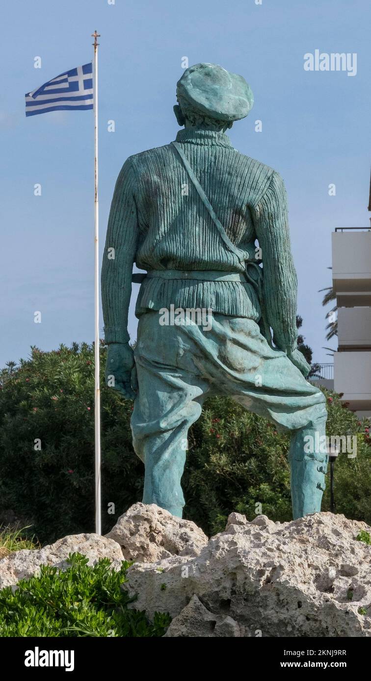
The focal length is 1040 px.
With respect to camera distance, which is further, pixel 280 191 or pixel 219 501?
pixel 219 501

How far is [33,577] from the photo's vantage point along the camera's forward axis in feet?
14.4

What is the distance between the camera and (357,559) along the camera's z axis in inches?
165

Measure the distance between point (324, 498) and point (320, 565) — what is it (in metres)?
8.66

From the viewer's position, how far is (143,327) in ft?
20.5

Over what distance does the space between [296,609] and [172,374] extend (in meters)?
2.38

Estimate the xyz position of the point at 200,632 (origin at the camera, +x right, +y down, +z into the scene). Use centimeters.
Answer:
(6, 113, 401)

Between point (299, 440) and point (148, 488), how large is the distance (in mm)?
979

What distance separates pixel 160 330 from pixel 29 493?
9138 millimetres

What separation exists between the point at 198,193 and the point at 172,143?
1.33 feet

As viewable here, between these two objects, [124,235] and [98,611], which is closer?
[98,611]

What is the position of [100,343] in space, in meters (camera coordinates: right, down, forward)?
(-1.31, 0.04, 16.06)

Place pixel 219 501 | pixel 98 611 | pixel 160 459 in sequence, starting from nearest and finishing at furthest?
1. pixel 98 611
2. pixel 160 459
3. pixel 219 501

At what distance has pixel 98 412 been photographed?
40.4 feet

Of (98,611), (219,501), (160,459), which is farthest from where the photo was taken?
(219,501)

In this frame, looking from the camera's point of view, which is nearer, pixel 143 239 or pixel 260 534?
pixel 260 534

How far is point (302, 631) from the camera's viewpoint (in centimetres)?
392

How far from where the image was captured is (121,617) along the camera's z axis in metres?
4.21

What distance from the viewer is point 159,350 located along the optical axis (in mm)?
6125

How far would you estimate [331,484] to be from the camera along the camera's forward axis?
1147cm

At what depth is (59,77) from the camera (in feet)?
45.7

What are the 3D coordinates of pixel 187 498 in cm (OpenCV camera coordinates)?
(3, 207, 1364)

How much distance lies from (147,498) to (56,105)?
29.1 ft
